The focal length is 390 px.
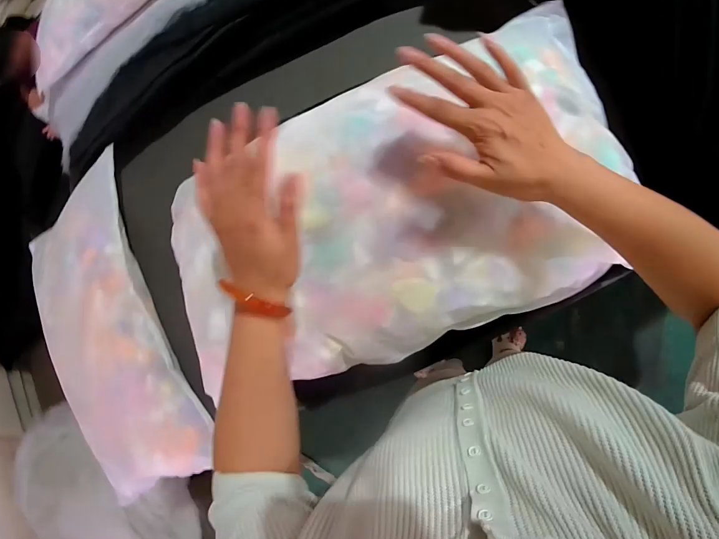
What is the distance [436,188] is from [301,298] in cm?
18.6

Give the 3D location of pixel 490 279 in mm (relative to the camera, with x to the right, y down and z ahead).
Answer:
(124, 10, 350)

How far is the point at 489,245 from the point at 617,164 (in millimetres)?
176

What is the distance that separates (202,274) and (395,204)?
0.819 feet

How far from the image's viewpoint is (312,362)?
17.27 inches

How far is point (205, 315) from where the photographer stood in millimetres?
443

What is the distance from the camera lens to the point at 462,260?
1.143 ft

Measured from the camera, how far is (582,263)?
0.359 metres

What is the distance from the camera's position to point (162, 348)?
583mm

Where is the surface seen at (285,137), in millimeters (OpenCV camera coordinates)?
(-83, -145, 403)

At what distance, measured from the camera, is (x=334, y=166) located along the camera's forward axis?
37.4cm

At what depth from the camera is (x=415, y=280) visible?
0.360m

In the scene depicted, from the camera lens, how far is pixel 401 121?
34.5 cm

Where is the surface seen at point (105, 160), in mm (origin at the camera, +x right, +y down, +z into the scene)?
(-520, -210, 633)

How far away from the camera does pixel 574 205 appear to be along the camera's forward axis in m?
0.259

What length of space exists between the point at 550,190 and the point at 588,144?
0.125m

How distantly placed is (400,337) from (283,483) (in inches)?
7.37

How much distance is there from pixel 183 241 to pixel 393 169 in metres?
0.297
